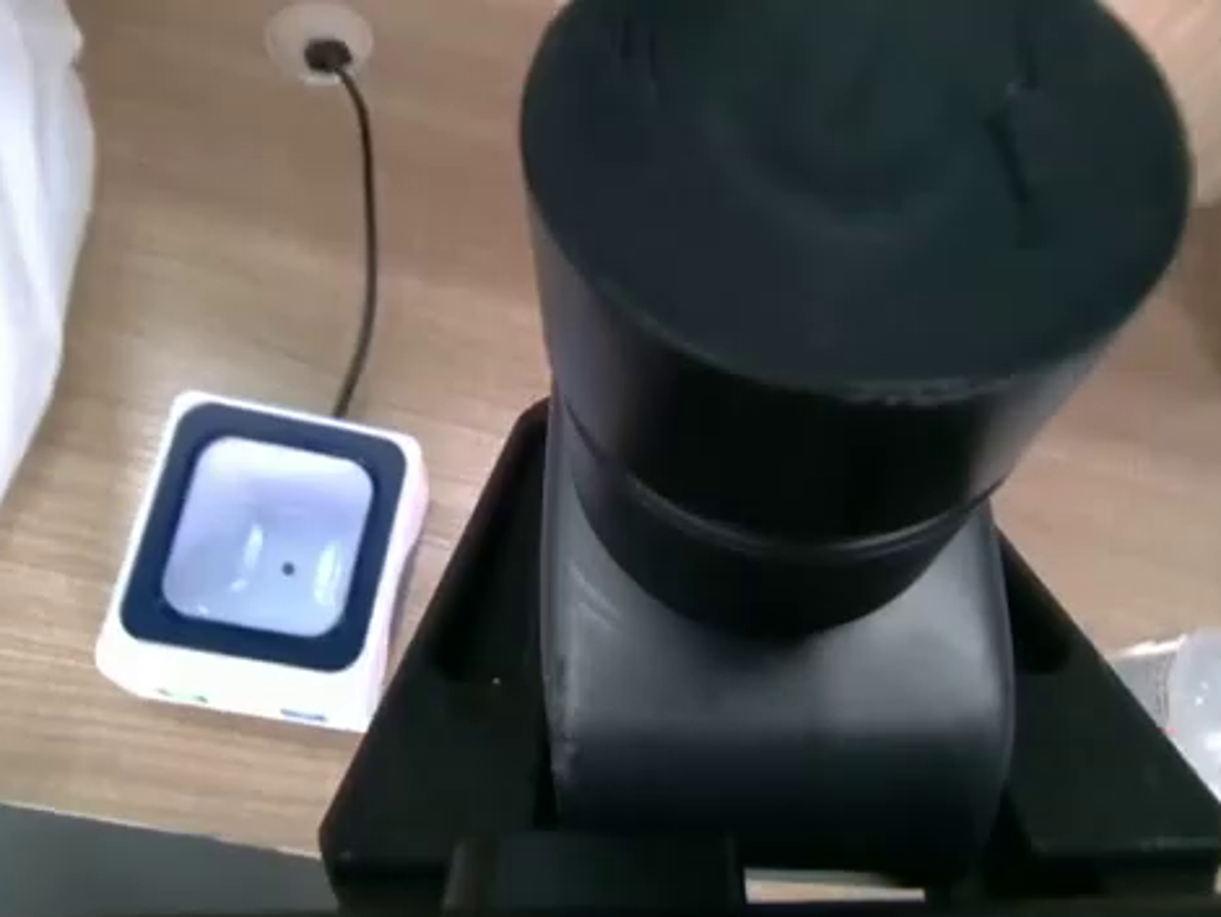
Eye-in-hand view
With the gripper opened to 5 cm, will the scanner fit between the fingers?
(A) Yes (B) No
-> (B) No
Please tell me the depth of the scanner as seen from the camera.
(A) 55.5 cm (B) 32.2 cm (C) 95.4 cm
-> (B) 32.2 cm
